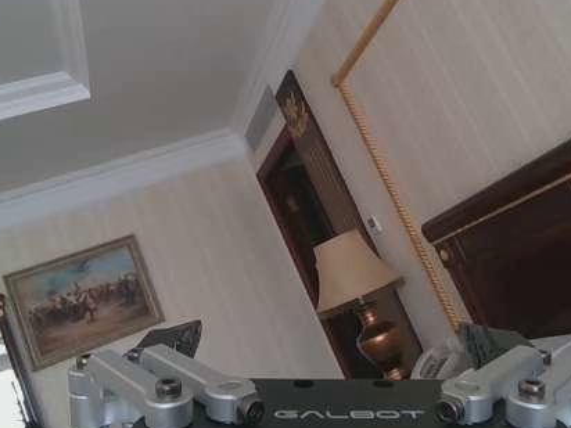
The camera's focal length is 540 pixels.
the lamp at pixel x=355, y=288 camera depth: 8ft
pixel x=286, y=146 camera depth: 11ft
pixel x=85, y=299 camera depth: 11ft
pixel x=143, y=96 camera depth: 10ft
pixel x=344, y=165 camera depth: 9ft
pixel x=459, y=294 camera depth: 7ft
